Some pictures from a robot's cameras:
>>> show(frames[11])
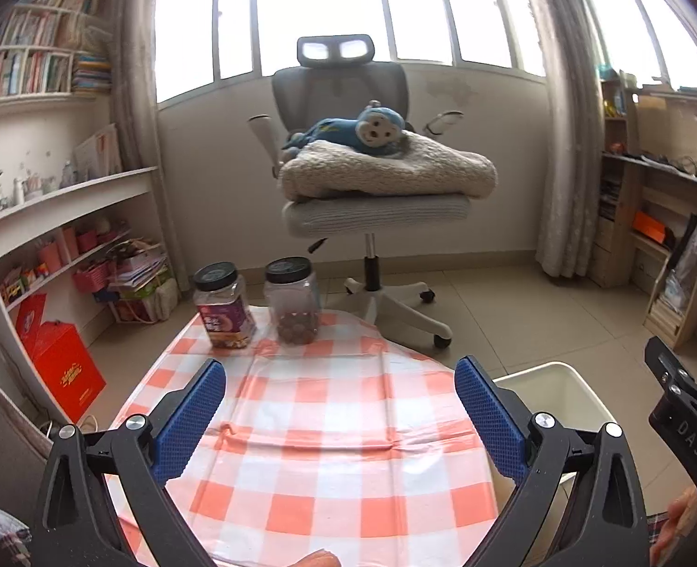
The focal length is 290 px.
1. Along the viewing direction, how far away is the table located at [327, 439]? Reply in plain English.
It's 36.4 centimetres away.
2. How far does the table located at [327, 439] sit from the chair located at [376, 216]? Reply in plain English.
The distance is about 44.4 centimetres.
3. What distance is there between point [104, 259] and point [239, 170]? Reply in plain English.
It's about 84.6 centimetres.
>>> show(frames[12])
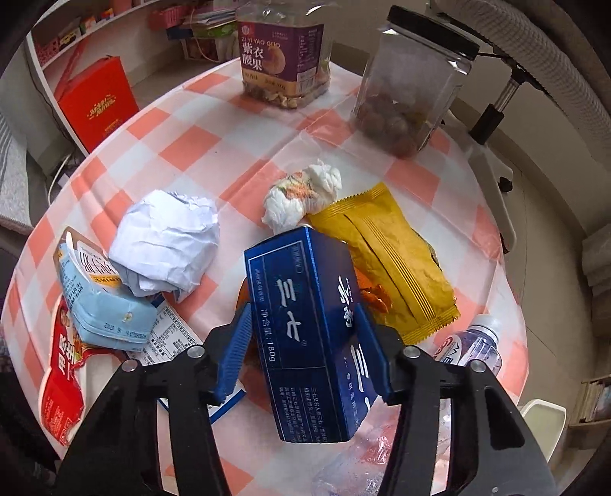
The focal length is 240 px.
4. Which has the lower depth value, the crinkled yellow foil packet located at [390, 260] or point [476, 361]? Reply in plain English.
It's point [476, 361].
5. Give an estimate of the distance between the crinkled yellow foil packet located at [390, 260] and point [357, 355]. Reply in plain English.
They're about 7.8 centimetres apart.
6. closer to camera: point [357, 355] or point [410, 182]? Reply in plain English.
The nearer one is point [357, 355].
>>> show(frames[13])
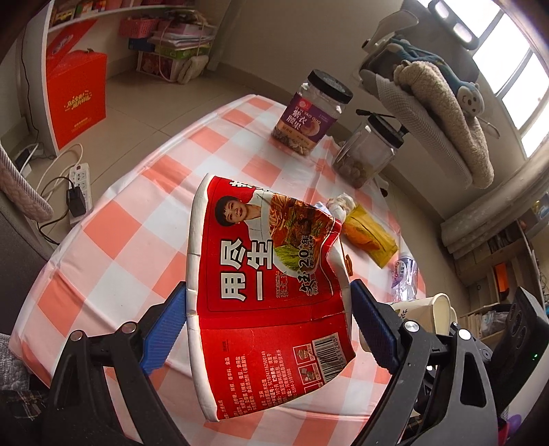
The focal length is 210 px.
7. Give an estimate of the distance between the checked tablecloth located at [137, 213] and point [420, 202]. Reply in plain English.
roughly 168.2 centimetres
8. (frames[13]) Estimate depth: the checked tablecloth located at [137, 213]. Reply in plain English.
I'd estimate 22.3 centimetres.
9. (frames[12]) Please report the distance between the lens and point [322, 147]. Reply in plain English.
The camera is 22.2 centimetres from point [322, 147].
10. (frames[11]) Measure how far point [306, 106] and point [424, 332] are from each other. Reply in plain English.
It's about 93.8 centimetres.
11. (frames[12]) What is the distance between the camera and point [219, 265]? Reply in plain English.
I'd estimate 17.2 centimetres.
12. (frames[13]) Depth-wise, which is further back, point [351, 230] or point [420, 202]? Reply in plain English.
Point [420, 202], by depth.
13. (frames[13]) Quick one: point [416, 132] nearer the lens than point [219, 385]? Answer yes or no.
no
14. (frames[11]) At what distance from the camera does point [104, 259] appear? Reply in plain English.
It's about 104.7 centimetres away.
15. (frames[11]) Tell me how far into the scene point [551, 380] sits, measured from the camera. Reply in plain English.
Depth: 42.1 centimetres.
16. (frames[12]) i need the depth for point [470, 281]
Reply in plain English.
Somewhere near 18.2 centimetres.
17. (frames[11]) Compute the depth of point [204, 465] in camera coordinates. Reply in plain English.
Roughly 31.2 centimetres.
